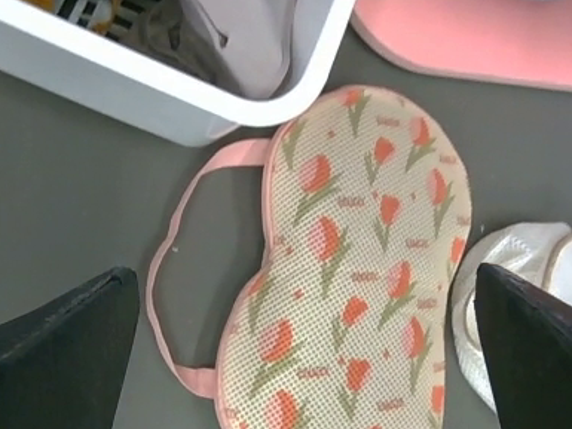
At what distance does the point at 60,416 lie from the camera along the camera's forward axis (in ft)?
0.344

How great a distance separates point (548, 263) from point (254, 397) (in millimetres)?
264

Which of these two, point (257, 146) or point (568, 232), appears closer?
point (257, 146)

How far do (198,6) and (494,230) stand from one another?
1.164 ft

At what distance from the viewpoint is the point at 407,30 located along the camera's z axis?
0.497 m

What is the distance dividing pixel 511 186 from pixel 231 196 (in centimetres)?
27.2

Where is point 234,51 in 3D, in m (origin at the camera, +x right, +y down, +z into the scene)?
(-0.026, -0.082, 0.290)

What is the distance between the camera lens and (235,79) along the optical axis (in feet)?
0.980

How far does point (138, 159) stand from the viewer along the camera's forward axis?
1.414ft

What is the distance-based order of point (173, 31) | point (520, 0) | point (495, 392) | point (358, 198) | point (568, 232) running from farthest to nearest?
point (520, 0), point (568, 232), point (358, 198), point (173, 31), point (495, 392)

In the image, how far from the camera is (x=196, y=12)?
0.969ft

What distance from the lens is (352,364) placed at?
41.0cm

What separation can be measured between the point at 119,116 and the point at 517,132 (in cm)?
37.1

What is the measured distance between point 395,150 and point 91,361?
0.358 m

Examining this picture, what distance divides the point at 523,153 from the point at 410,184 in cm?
17.3

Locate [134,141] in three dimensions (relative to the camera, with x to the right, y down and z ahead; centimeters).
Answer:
(-11.2, -5.4, 43.2)

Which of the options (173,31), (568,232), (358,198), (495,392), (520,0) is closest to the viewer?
(495,392)

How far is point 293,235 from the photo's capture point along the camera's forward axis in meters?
0.411

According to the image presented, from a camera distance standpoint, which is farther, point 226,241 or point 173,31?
point 226,241

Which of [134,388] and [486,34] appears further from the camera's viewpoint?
[486,34]

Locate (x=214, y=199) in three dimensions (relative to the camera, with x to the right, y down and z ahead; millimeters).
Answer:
(-54, -12, 445)

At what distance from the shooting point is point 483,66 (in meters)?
0.520

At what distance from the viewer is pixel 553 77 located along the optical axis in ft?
1.792
